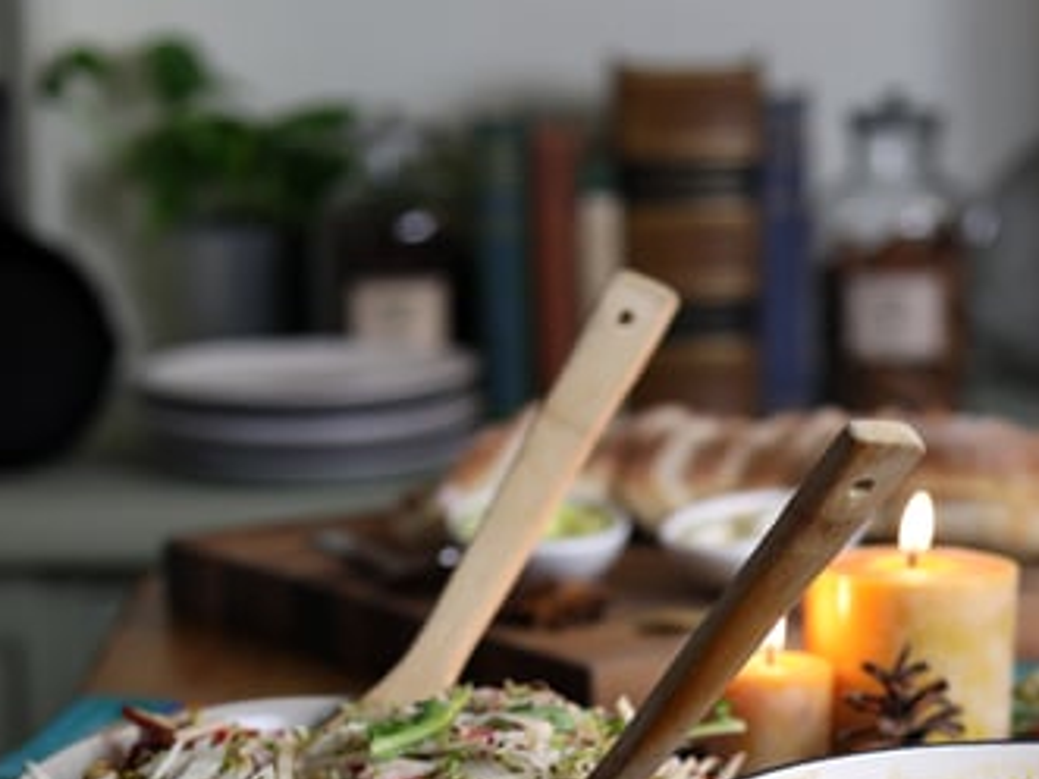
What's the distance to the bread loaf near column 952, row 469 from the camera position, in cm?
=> Its depth is about 264.4 centimetres.
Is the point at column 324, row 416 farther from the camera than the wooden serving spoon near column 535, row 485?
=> Yes
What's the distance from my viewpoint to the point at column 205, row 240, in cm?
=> The camera is 362.4 centimetres from the point at column 205, row 240.
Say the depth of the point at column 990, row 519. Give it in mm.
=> 2603 millimetres, roughly.
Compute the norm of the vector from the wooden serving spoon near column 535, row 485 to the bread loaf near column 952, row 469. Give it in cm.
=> Close to 68.4 centimetres.
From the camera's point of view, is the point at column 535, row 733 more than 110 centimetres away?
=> Yes
